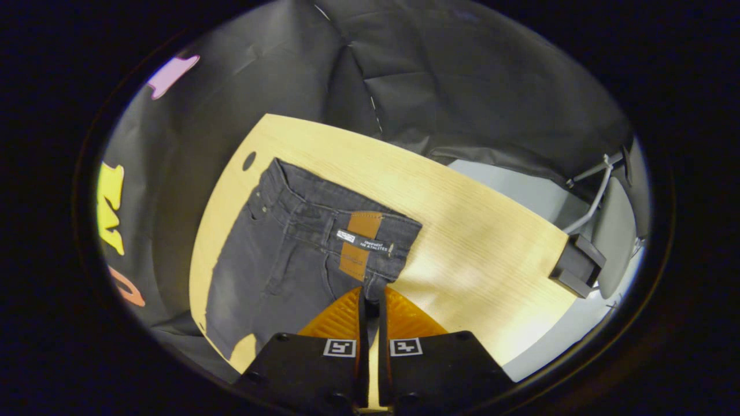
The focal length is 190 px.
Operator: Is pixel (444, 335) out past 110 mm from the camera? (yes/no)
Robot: No
